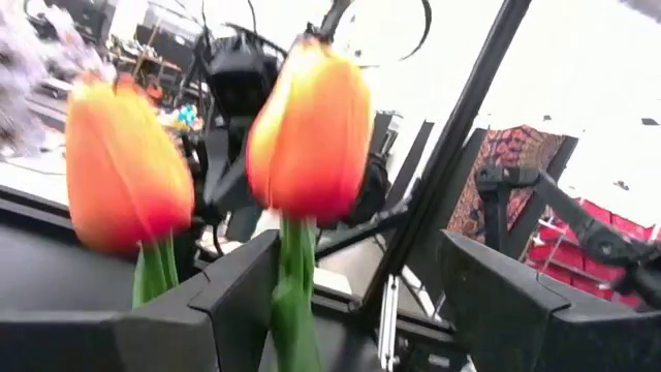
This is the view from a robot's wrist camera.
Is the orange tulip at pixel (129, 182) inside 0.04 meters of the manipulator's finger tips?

No

